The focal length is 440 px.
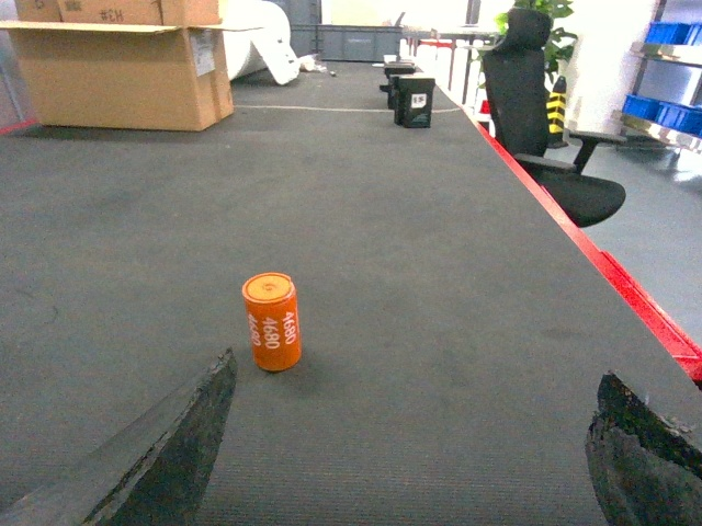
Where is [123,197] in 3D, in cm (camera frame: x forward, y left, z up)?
(76.7, 41.2, 13.2)

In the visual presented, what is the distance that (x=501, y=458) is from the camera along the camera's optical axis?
0.336 meters

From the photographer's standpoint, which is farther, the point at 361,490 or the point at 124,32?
the point at 124,32

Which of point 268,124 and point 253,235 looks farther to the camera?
point 268,124

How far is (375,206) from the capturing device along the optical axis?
0.760m

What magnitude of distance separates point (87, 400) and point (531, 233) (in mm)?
608

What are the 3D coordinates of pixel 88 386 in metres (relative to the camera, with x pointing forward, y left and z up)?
(0.385, 0.238, -0.100)

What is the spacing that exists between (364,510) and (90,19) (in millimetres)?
1281

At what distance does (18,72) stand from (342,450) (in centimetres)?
148.1

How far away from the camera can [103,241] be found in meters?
0.623

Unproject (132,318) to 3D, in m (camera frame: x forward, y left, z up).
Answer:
(0.468, 0.242, -0.048)

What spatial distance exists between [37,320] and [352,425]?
14.12 inches

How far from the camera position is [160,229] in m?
0.660

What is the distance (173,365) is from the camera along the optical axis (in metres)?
0.410

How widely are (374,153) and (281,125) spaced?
1.218 ft

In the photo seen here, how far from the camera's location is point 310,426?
0.355 meters

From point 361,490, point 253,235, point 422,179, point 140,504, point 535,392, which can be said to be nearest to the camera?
point 140,504

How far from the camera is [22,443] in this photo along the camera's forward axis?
0.337m

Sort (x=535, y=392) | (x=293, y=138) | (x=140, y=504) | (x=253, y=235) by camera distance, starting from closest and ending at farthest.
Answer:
(x=140, y=504) < (x=535, y=392) < (x=253, y=235) < (x=293, y=138)

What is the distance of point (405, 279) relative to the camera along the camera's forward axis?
0.551 m

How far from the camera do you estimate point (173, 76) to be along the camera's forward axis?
109.5 cm

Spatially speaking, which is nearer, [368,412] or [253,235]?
[368,412]
